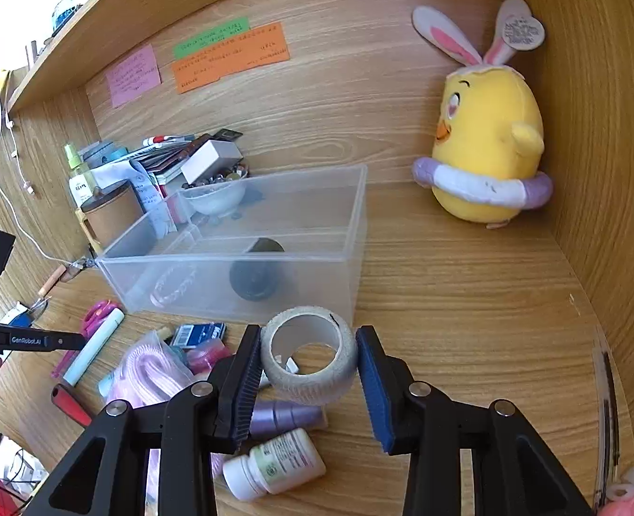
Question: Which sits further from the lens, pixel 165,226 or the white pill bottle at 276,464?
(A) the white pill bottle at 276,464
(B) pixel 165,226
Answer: B

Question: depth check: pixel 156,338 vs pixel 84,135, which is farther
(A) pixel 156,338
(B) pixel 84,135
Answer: B

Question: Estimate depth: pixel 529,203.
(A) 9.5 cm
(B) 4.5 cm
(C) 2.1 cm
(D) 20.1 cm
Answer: D

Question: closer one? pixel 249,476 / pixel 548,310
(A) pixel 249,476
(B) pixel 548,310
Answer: A

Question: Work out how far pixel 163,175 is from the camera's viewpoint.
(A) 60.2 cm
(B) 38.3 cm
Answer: B

